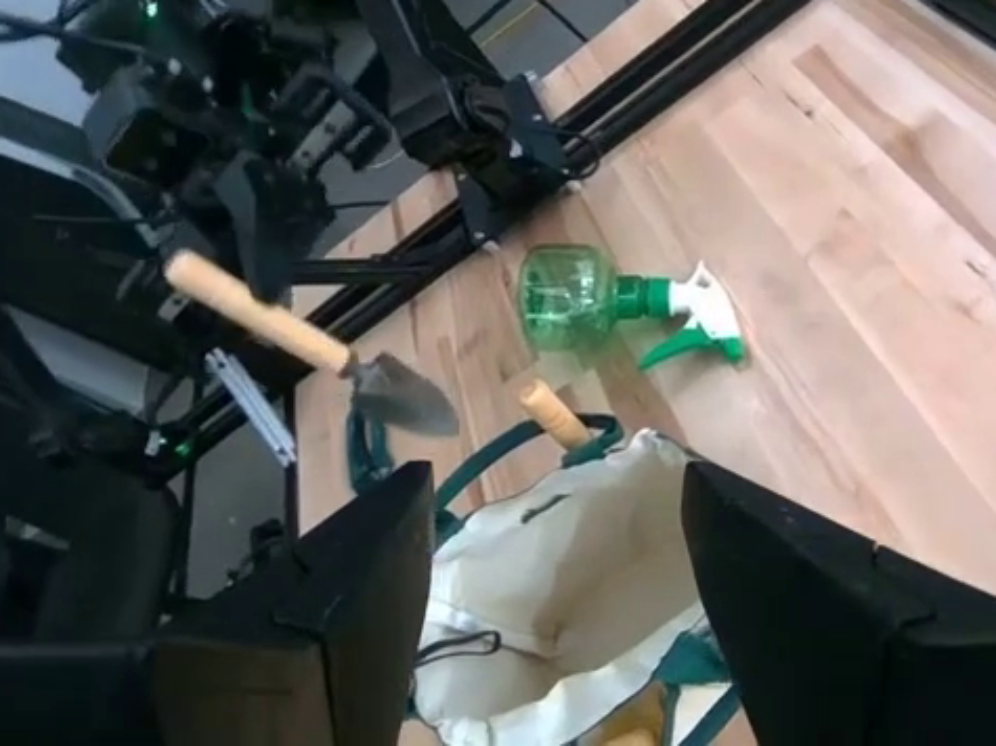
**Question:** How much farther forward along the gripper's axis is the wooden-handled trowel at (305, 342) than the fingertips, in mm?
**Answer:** about 223 millimeters

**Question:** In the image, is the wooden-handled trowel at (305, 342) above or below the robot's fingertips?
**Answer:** above

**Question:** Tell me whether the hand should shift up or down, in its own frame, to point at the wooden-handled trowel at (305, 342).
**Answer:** down

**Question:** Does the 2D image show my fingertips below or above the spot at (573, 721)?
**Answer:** above

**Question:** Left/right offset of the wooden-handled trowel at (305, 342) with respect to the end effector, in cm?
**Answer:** 11.1 centimeters left

